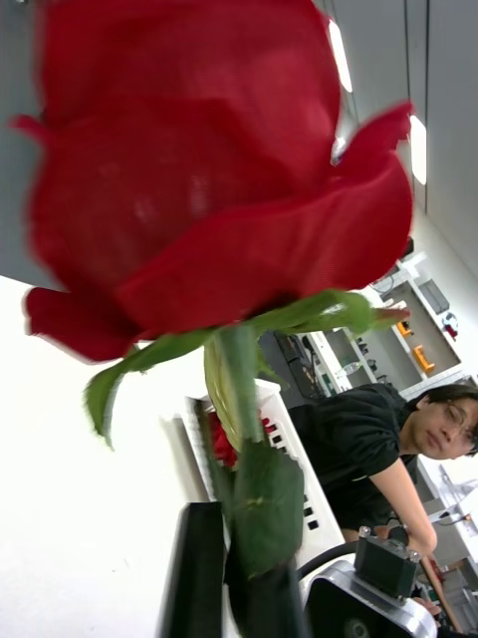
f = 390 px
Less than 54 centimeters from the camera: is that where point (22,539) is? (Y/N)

Y

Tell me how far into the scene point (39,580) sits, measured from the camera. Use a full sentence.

The depth of point (39,580) is 33.5 centimeters.

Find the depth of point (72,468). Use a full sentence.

Measured from the camera, point (72,468) is 42.5 centimeters away.

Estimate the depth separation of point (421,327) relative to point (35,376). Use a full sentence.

The offset in depth of point (421,327) relative to point (35,376) is 504.7 centimeters.

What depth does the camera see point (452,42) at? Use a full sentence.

The camera sees point (452,42) at a depth of 339.0 centimeters.

